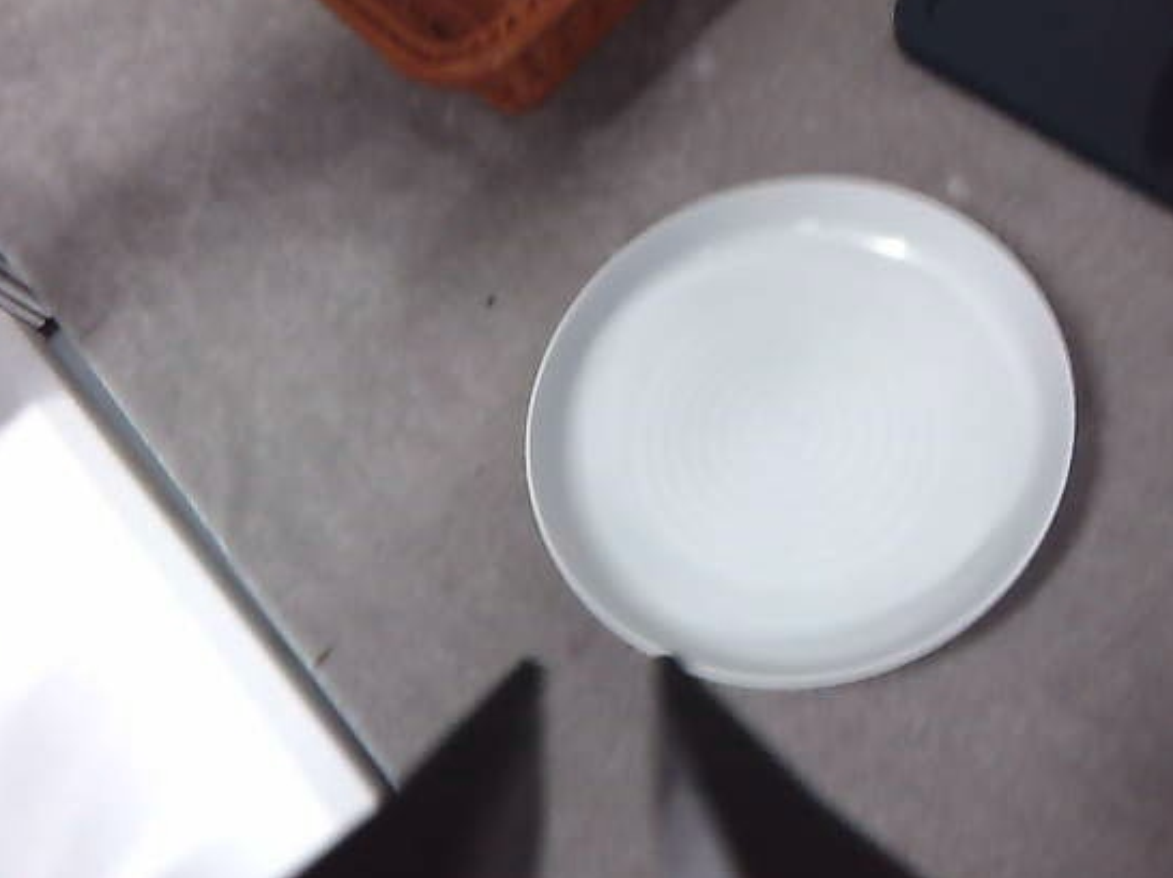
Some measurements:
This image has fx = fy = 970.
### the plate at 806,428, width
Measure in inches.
My estimate is 7.3 in.

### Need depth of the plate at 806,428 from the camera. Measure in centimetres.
It's about 34.5 cm away.

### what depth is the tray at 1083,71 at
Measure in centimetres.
36.0 cm or so.

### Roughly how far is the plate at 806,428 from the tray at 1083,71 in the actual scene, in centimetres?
16.9 cm or so.

